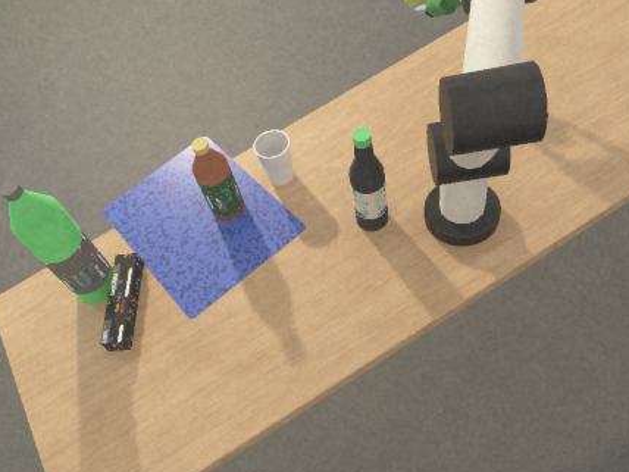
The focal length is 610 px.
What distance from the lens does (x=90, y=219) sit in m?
2.07

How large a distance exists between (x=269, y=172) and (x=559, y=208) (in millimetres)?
531

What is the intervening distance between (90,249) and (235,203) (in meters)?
0.29

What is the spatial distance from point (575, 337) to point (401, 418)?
1.595 feet

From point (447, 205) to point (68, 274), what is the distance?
672mm

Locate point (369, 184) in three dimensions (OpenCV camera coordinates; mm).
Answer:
(90, -85, 1036)

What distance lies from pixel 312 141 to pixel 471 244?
0.40m

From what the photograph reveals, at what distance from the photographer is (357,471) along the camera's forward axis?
4.897ft

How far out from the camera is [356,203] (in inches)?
43.19

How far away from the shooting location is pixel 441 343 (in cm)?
164.4

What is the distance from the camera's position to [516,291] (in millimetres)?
1694

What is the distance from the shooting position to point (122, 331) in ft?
3.50

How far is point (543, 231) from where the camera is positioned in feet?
3.60

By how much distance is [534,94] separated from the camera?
73.5 cm

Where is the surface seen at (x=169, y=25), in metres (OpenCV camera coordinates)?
(-0.616, -0.891, 2.596)

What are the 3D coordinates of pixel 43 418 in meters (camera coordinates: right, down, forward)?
(-0.477, 0.320, 1.038)

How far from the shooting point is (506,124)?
29.33 inches
